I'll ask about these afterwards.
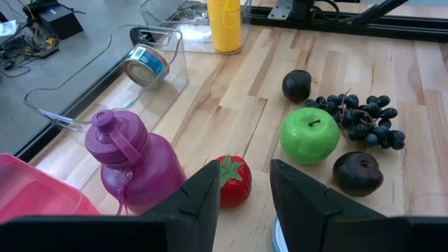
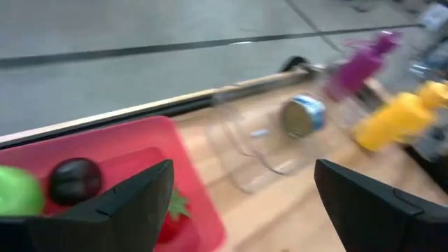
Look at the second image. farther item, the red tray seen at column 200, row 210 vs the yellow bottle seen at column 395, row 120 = yellow bottle
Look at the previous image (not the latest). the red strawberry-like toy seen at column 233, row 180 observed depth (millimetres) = 273
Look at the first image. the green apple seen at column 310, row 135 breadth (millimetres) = 80
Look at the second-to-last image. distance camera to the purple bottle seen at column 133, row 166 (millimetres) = 193
